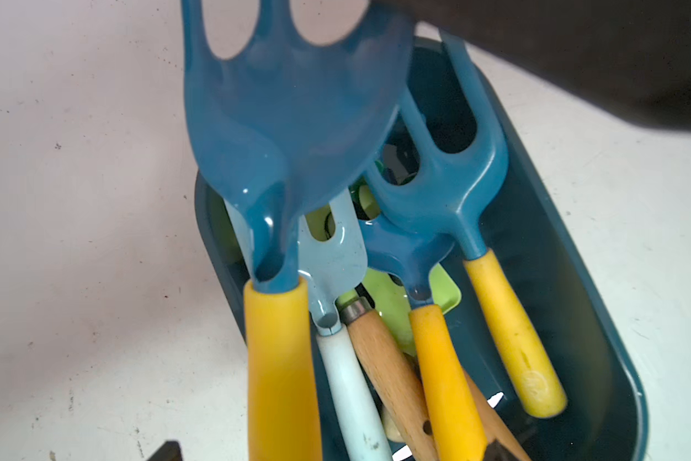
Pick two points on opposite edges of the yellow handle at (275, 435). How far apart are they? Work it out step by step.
Actual span ≈ 2.1 cm
Opposite edges: (248, 437), (320, 433)
Span in the image = sqrt((320 - 248)^2 + (437 - 433)^2) = 72 px
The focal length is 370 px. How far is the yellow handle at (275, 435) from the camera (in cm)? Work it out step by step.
Distance = focal length * actual span / span in the image = 370 * 2.1 / 72 = 10.8 cm
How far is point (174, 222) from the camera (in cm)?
24.8
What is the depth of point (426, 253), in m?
0.21
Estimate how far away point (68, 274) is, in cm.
24.6
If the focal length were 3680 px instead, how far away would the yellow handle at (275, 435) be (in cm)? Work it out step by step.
Distance = focal length * actual span / span in the image = 3680 * 2.1 / 72 = 107.3 cm
